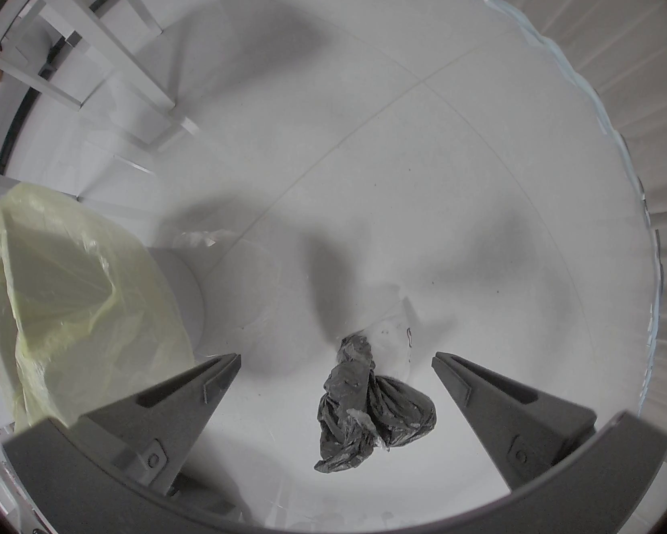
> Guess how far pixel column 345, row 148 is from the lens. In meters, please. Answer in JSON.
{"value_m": 0.265}
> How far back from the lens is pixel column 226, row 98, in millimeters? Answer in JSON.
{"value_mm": 259}
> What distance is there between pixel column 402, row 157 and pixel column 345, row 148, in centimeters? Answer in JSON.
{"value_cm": 8.3}
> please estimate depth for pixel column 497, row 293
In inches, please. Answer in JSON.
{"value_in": 10.9}
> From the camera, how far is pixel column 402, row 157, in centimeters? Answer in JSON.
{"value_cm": 26.6}
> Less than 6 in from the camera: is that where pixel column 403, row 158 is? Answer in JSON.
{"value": false}
